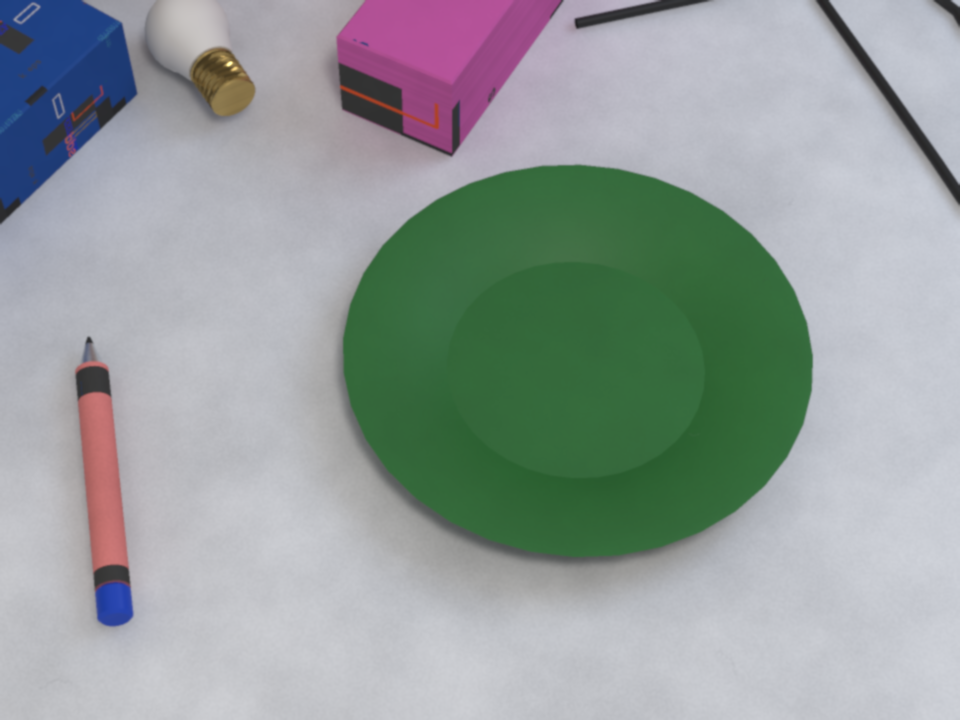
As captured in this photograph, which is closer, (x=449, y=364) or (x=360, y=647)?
(x=360, y=647)

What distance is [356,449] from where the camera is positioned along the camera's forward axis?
0.548 meters

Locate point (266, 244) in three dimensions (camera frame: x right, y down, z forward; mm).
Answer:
(-70, -38, 590)

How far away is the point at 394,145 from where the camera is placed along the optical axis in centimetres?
61.4

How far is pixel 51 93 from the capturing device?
0.581 m

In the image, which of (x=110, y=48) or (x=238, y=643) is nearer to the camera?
(x=238, y=643)

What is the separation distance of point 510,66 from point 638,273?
0.316ft

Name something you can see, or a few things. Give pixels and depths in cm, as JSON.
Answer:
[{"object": "plate", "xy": [577, 360], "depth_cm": 56.2}]

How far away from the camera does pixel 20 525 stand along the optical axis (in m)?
0.533

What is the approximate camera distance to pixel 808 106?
0.626m

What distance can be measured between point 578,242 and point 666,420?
0.070 metres

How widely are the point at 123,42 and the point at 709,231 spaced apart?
204 millimetres

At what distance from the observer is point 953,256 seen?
23.26 inches

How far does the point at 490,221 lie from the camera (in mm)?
582

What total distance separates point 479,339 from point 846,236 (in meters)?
0.129

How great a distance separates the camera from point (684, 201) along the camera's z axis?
584 millimetres

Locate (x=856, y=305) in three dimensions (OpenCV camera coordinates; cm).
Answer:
(12.1, -1.7, 58.0)

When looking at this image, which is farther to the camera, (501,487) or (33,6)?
(33,6)
